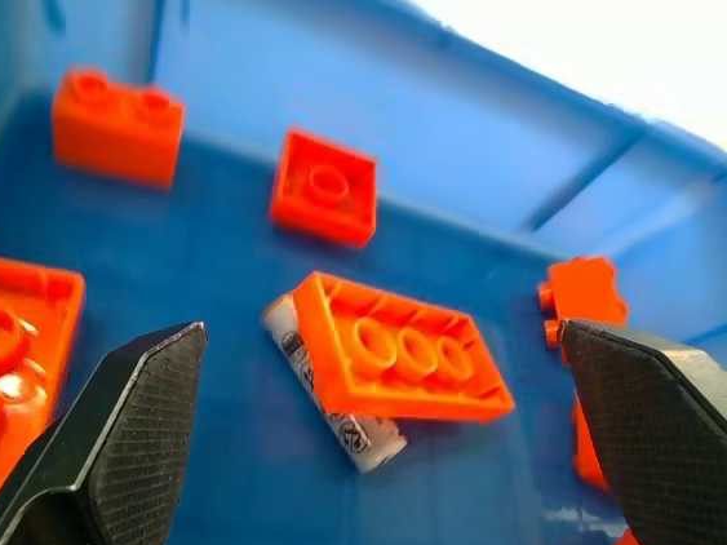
**How broad is the orange brick @ 393,355? Answer in centimetres. A rough figure will do.**
4 centimeters

**Estimate depth: the orange brick @ 393,355. Answer in centimetres. A rough figure will do.**
14 centimeters

